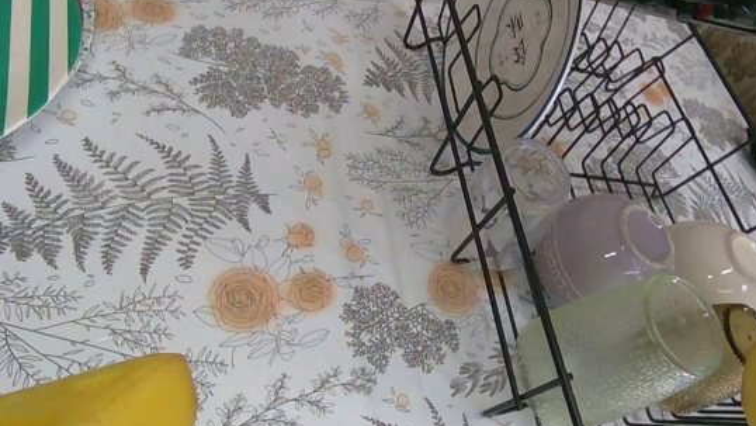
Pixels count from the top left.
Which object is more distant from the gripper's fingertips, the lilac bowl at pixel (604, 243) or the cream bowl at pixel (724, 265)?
The cream bowl.
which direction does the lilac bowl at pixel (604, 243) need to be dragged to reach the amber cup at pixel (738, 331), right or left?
Right.
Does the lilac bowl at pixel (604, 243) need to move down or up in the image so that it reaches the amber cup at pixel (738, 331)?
Down.
